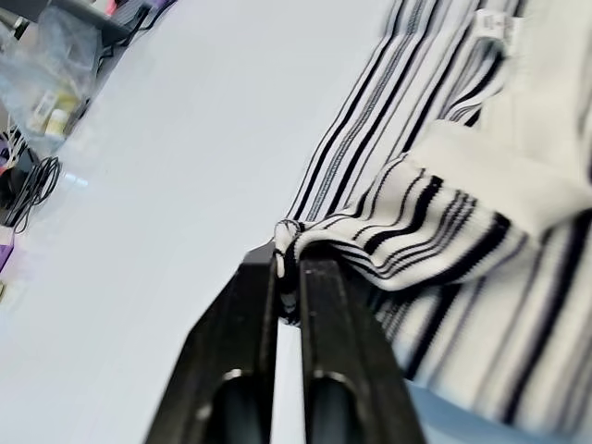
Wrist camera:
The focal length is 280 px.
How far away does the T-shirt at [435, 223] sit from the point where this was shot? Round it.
It's 9 centimetres away.
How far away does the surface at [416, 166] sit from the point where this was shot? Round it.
It's 9 centimetres away.
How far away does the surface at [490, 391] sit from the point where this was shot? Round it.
It's 8 centimetres away.
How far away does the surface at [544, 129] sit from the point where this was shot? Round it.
It's 9 centimetres away.
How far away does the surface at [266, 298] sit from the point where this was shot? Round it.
It's 6 centimetres away.
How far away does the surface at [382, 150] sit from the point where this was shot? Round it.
It's 15 centimetres away.
